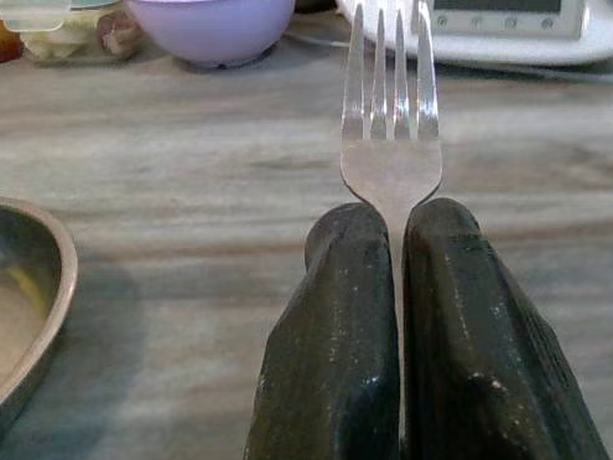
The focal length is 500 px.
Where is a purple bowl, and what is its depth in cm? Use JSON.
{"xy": [216, 31], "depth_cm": 38.8}
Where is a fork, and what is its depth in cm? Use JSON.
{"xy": [391, 165], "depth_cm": 11.7}
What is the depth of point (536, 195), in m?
0.263
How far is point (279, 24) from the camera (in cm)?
41.4
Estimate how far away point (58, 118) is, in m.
0.363
